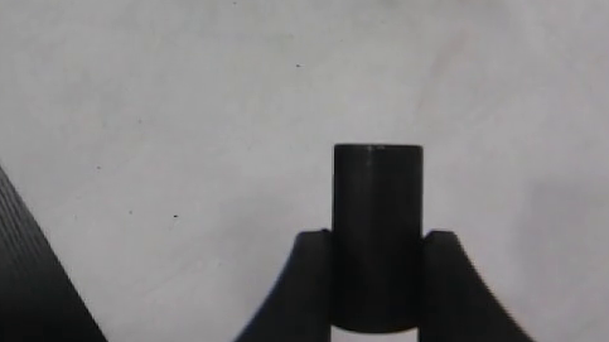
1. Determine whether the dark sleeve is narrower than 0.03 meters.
yes
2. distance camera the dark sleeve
around 0.112 meters
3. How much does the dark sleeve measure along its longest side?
around 0.032 meters
